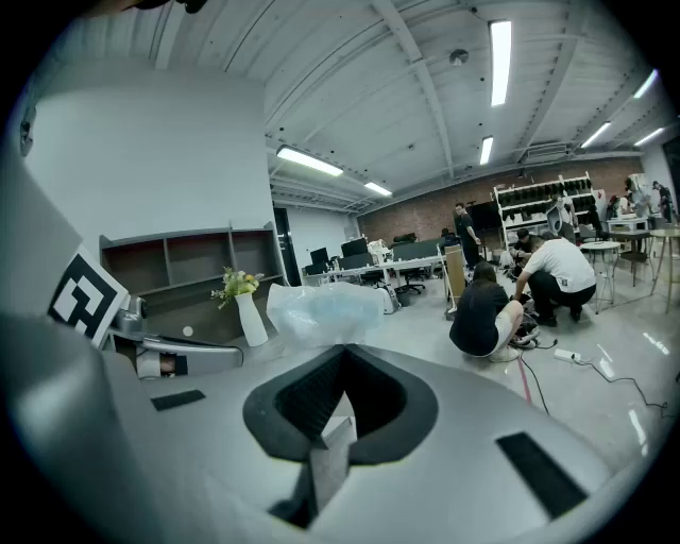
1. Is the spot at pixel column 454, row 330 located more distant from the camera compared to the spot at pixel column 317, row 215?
No.
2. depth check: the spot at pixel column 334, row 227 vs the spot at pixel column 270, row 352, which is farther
The spot at pixel column 334, row 227.
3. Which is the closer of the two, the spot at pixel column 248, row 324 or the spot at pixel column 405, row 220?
The spot at pixel column 248, row 324.
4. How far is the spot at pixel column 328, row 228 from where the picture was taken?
Around 5.29 m.
